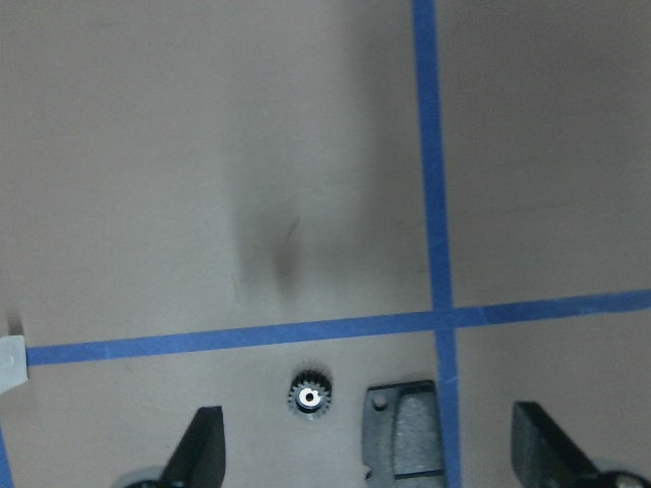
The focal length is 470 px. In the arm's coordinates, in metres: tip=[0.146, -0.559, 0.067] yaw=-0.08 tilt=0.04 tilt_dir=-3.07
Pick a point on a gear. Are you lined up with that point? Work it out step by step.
Gear: pixel (310, 391)
Where the gripper would land: (360, 341)
Offset right in the image ≈ -0.025 m
Offset up in the image ≈ -0.024 m
Image right, in the arm's axes = (cos(yaw), sin(yaw)) = (cos(-0.08), sin(-0.08)) = (0.997, -0.080)
Image up, in the arm's axes = (-sin(yaw), cos(yaw)) = (0.080, 0.997)
Move = offset right * image right + offset up * image up = -0.025 * (0.997, -0.080) + (-0.024) * (0.080, 0.997) = (-0.027, -0.022) m
New position = tip + move = (0.146, -0.559) + (-0.027, -0.022) = (0.119, -0.581) m
Distance to move = sqrt((-0.027)^2 + (-0.022)^2) = 0.035 m
Lined up (within 0.02 m)? 0.035 >= 0.02, so no
